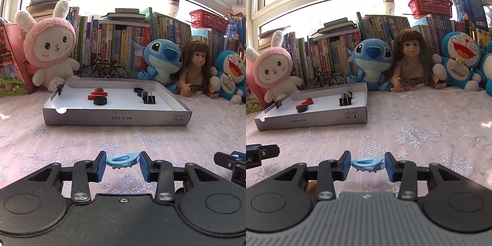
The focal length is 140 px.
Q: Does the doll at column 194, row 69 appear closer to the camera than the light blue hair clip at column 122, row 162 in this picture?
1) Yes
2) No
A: 2) No
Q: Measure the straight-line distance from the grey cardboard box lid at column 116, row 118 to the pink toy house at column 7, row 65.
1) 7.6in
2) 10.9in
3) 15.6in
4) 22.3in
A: 3) 15.6in
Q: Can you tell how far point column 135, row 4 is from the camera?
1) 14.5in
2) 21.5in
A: 2) 21.5in
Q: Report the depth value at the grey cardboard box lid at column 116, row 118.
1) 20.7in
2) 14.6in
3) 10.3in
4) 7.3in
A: 3) 10.3in
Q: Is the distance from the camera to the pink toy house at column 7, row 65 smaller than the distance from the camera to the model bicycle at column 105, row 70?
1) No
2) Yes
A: 2) Yes
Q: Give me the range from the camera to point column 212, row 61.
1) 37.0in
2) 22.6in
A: 2) 22.6in
